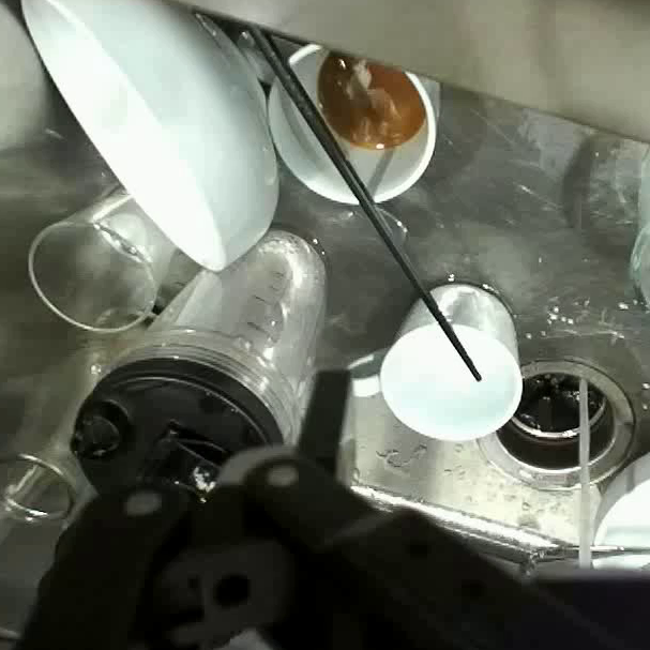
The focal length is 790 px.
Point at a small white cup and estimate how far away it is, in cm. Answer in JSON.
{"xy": [449, 406], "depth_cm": 49.8}
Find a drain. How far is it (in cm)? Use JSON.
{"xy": [530, 449], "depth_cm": 60.9}
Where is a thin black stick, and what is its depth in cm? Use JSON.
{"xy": [287, 79], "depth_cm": 39.4}
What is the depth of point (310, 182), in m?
0.43
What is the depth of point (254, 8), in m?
0.27
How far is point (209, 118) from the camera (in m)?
0.36
